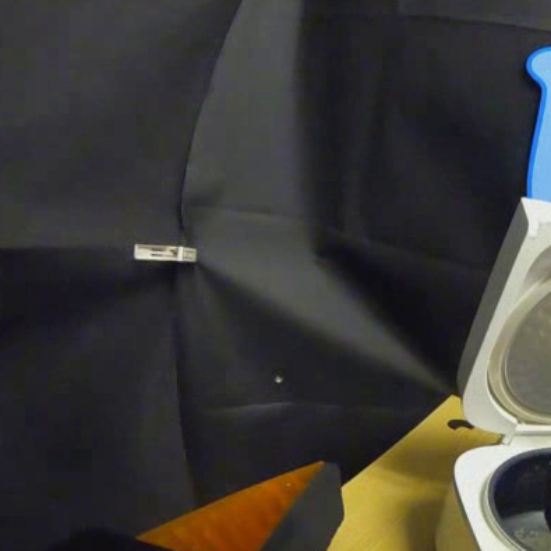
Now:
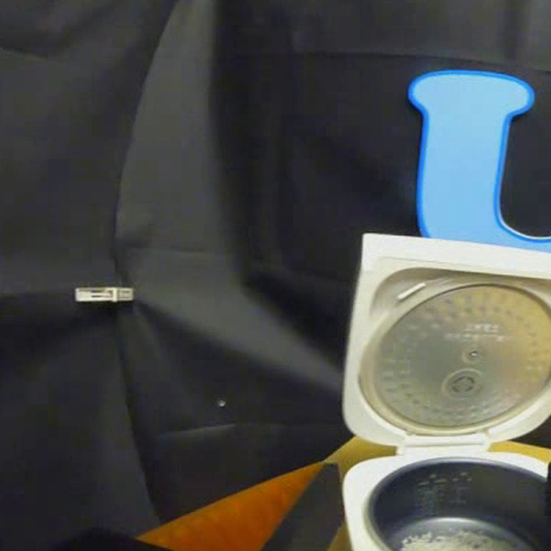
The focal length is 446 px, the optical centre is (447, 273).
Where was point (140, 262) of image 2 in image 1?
[206, 222]
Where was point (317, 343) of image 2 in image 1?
[390, 321]
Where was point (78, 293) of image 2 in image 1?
[137, 250]
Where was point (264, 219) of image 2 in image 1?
[350, 186]
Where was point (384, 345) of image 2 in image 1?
[526, 320]
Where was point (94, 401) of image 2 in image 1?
[139, 371]
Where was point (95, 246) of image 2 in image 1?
[158, 200]
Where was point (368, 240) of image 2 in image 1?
[529, 205]
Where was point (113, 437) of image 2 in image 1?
[156, 411]
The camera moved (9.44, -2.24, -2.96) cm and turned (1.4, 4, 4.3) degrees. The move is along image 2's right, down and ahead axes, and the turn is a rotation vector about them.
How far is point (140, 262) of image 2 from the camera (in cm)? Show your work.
Match in image 1: (206, 222)
Lens distortion: too large to triangulate
Depth by eye ≈ 62.0 cm
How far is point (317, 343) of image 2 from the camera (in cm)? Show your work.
Match in image 1: (390, 321)
Lens distortion: too large to triangulate
Depth by eye ≈ 74.1 cm
